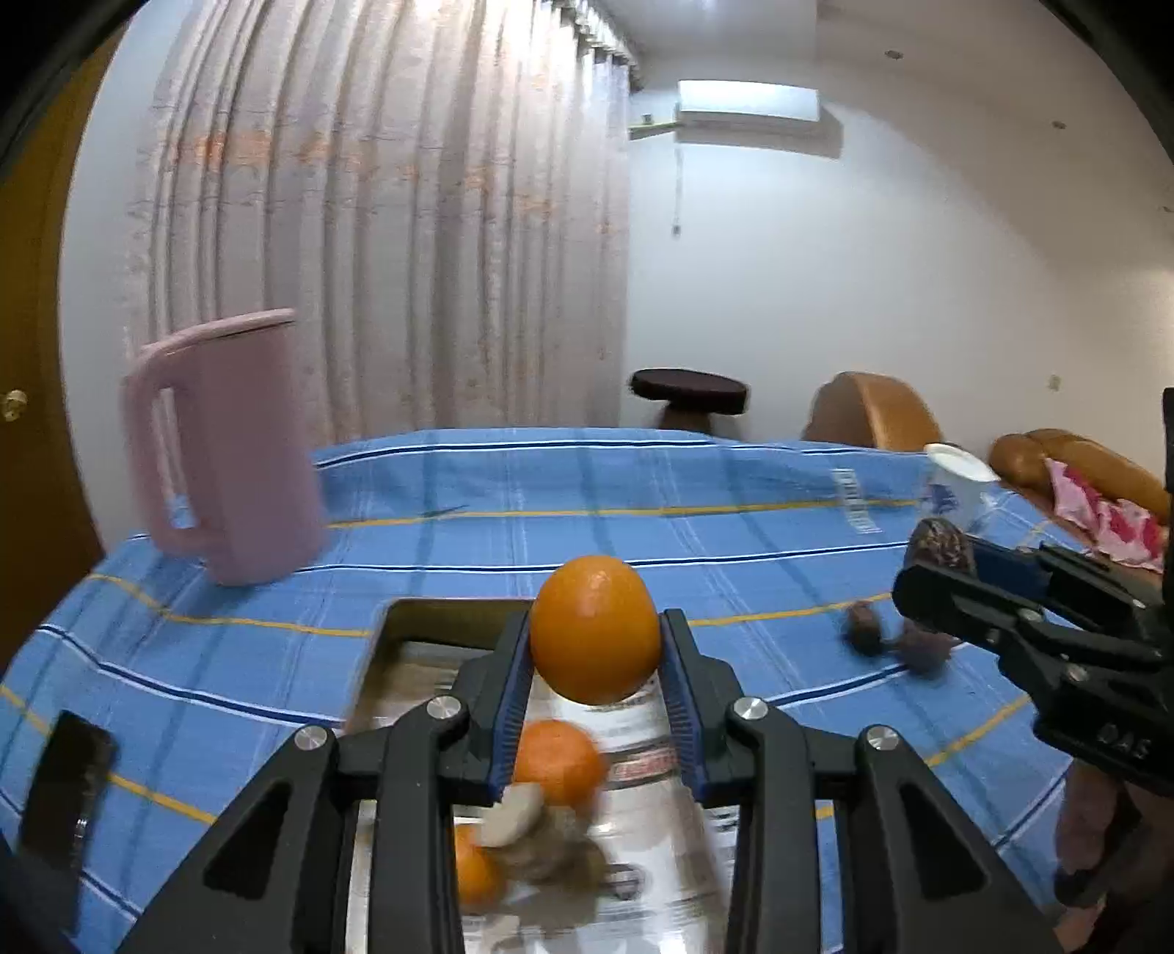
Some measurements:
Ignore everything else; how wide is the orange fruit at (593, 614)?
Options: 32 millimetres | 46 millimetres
32 millimetres
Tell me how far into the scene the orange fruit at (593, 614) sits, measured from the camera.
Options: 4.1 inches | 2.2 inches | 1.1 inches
4.1 inches
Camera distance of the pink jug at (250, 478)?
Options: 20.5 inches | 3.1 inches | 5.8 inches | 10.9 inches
10.9 inches
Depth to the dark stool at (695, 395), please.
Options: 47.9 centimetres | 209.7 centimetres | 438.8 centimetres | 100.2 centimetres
209.7 centimetres
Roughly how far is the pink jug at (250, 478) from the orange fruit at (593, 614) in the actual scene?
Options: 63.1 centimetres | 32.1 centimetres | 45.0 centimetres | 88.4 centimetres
32.1 centimetres
